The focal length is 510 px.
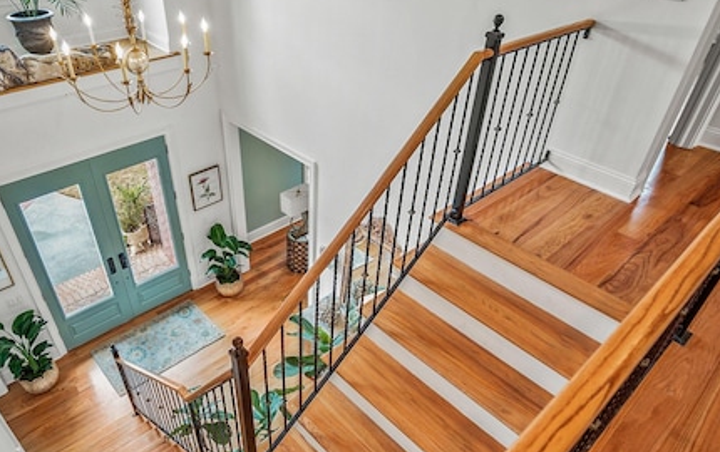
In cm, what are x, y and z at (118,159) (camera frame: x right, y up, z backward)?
(-264, 72, -532)

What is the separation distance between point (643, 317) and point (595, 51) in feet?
8.28

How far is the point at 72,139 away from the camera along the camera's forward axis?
487 centimetres

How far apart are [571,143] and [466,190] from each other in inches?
41.2

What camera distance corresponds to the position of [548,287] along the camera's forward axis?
280 cm

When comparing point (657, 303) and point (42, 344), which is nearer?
point (657, 303)

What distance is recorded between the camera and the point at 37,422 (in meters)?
4.64

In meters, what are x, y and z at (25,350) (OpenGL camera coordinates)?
(-3.39, -1.26, -4.74)

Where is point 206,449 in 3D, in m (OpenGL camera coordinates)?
(-1.26, -1.83, -3.94)

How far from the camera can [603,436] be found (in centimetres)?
204

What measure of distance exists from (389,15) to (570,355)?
2.71m

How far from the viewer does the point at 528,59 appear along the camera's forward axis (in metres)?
3.57

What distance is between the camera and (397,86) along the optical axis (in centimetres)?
410

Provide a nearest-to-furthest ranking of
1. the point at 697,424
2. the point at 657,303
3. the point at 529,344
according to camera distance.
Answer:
the point at 657,303 < the point at 697,424 < the point at 529,344

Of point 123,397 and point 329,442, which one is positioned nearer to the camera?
point 329,442

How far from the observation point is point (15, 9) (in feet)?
15.9

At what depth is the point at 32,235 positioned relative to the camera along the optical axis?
496 centimetres

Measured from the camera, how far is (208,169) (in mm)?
6145

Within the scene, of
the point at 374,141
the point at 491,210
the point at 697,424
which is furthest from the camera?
the point at 374,141

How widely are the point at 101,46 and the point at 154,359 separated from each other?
3.57m

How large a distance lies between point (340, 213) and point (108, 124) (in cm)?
258

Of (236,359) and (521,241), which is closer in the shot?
(236,359)

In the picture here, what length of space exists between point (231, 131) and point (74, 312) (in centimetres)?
283
